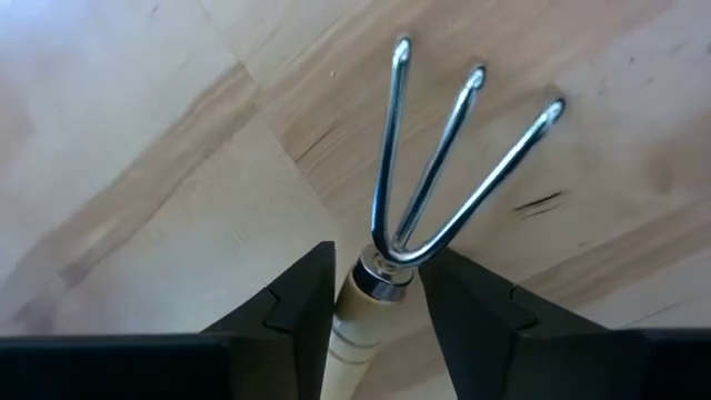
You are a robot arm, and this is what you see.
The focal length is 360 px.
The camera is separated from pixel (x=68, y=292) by 0.133 m.
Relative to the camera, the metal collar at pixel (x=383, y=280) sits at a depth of 0.091 m.
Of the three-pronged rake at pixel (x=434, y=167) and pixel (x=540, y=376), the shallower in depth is pixel (x=540, y=376).
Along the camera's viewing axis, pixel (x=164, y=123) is 0.106 m out.
